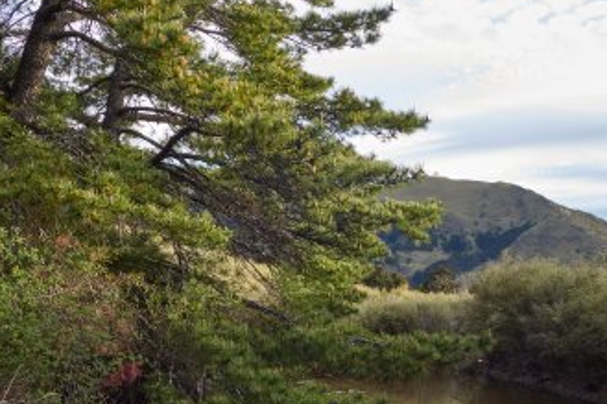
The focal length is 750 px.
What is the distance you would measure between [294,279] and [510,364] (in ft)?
41.4

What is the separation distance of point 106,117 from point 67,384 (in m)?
6.05

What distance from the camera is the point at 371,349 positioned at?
10.9m

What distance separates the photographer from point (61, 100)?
1060 centimetres

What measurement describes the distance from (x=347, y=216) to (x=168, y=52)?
4389 millimetres

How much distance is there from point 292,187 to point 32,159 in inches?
147

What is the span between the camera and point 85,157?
9631 mm

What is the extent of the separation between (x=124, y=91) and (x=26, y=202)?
500 centimetres

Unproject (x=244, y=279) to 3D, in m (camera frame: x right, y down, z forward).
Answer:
(-0.96, 1.25, 11.98)

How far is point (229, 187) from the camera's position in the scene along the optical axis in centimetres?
1173

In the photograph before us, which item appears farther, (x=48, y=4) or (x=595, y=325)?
(x=595, y=325)

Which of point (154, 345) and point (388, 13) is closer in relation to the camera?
point (154, 345)

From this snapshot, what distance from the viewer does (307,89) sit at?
41.8 ft

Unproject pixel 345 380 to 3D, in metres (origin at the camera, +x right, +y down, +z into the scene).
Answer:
(1.04, 4.43, 18.36)

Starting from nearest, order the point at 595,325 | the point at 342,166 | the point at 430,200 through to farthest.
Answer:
the point at 342,166 → the point at 430,200 → the point at 595,325

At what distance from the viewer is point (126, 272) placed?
34.3 ft

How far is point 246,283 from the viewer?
12.1 meters

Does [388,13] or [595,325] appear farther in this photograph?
[595,325]

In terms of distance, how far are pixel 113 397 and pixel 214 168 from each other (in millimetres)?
3895

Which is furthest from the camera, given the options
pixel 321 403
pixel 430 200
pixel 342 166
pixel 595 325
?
pixel 595 325

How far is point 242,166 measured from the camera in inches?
427

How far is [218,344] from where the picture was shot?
959 centimetres

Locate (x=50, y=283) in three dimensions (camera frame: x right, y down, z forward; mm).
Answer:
(-2748, 879, 7912)
